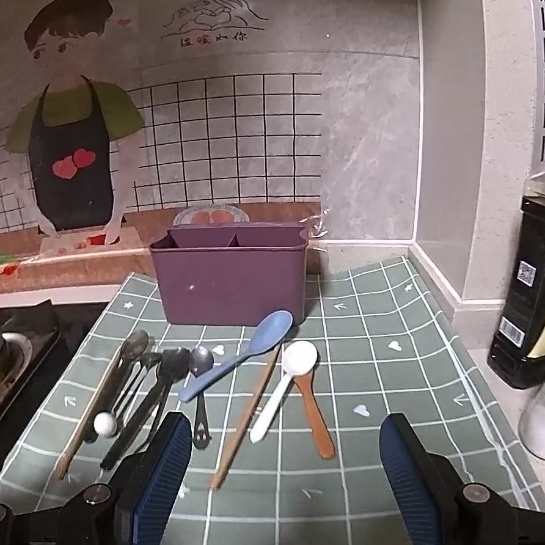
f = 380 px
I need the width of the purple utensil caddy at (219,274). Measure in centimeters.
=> 18.1 cm
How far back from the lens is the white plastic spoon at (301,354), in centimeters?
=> 38.5 cm
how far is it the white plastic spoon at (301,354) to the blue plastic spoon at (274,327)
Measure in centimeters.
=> 5.2 cm
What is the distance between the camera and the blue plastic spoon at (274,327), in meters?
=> 0.418 m
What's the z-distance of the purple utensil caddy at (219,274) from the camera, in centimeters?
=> 42.8 cm
